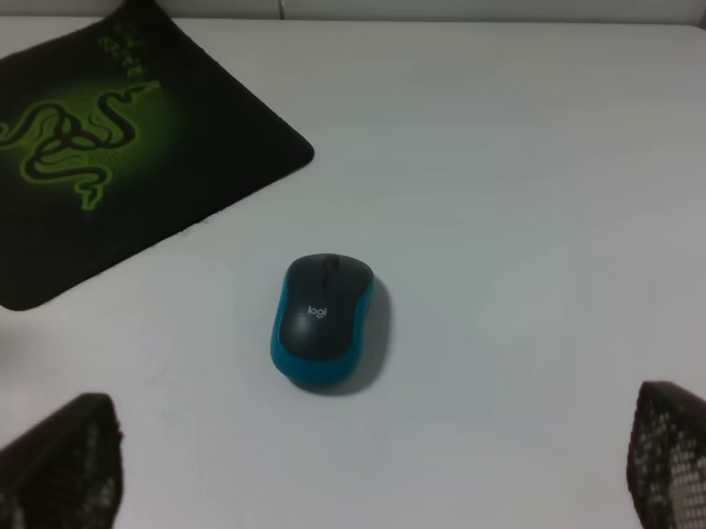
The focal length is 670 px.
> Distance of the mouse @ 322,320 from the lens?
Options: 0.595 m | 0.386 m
0.386 m
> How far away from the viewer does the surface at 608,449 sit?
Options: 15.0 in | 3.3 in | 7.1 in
15.0 in
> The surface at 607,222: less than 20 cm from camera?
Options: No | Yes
No
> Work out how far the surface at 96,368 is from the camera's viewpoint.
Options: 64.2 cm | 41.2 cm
41.2 cm
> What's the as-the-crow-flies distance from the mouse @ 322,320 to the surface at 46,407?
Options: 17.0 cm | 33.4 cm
17.0 cm
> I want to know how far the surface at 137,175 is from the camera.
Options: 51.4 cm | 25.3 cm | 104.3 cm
51.4 cm
